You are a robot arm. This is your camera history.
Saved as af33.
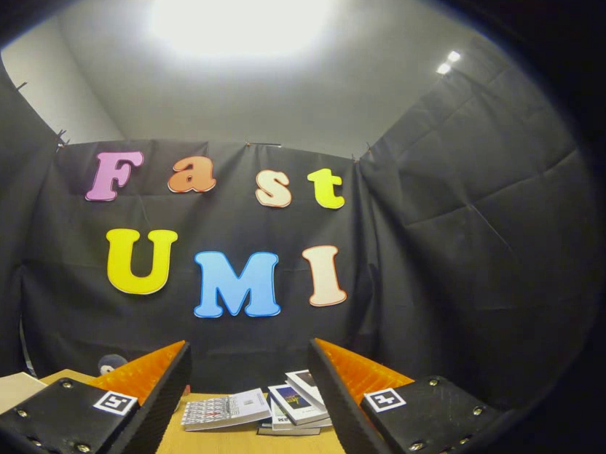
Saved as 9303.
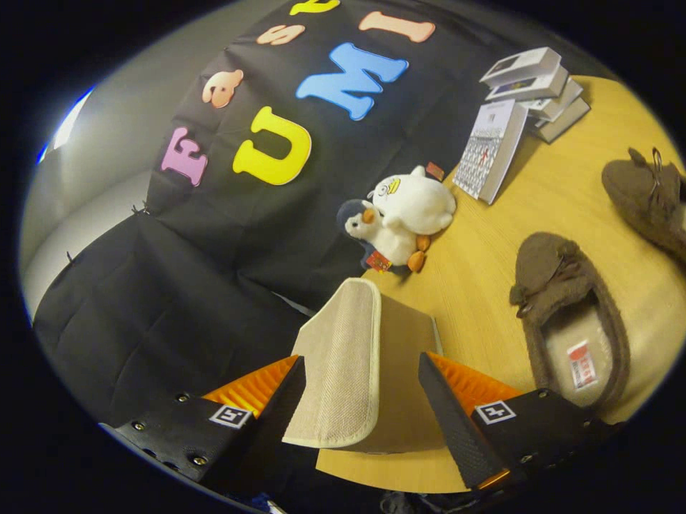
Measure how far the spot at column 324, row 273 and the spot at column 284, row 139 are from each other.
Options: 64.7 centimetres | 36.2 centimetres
64.7 centimetres
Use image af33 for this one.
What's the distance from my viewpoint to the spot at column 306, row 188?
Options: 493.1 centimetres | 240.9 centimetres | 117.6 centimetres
117.6 centimetres
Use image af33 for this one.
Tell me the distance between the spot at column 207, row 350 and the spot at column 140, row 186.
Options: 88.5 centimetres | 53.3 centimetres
88.5 centimetres
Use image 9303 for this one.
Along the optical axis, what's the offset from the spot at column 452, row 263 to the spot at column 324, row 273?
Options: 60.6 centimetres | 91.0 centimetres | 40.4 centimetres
60.6 centimetres
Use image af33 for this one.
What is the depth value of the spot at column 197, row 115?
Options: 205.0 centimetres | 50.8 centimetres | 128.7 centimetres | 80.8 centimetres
205.0 centimetres
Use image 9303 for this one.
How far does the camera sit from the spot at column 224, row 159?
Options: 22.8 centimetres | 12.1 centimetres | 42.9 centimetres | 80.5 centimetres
80.5 centimetres
